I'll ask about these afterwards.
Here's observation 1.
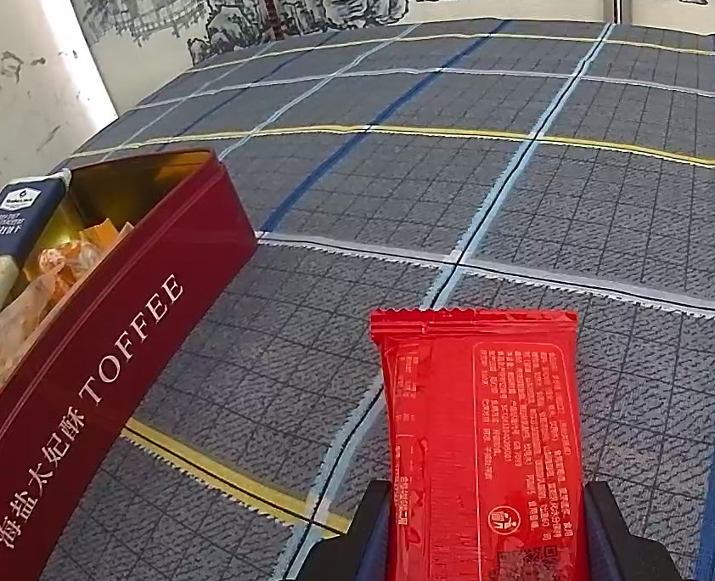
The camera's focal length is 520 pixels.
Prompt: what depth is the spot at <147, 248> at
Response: 188 millimetres

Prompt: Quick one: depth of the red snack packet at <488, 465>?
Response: 113 millimetres

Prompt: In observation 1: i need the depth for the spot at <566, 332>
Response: 139 millimetres

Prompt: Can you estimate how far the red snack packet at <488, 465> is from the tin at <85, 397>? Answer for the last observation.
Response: 141 millimetres

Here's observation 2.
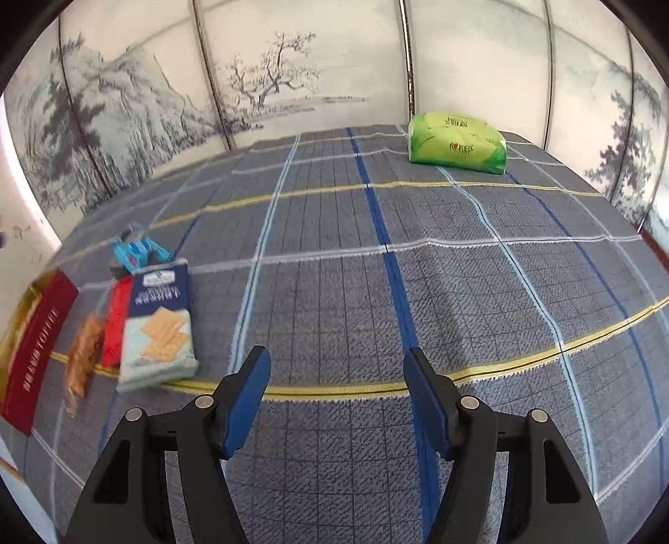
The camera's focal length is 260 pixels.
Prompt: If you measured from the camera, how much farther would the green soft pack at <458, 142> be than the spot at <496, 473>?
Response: 182 millimetres

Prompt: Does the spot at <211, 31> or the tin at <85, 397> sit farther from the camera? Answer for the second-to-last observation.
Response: the spot at <211, 31>

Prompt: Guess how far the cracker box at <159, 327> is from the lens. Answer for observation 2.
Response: 144 millimetres

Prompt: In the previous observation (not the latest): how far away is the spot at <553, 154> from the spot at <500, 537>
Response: 200 millimetres

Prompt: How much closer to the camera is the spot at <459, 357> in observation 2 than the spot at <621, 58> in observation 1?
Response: 213 millimetres

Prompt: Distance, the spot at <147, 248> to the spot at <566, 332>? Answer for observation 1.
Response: 151 millimetres

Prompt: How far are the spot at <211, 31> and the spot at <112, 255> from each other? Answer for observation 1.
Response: 771 millimetres

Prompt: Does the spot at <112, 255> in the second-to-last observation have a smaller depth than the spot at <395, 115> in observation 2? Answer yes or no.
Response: yes

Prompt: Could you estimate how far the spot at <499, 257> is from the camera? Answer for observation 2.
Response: 174 millimetres

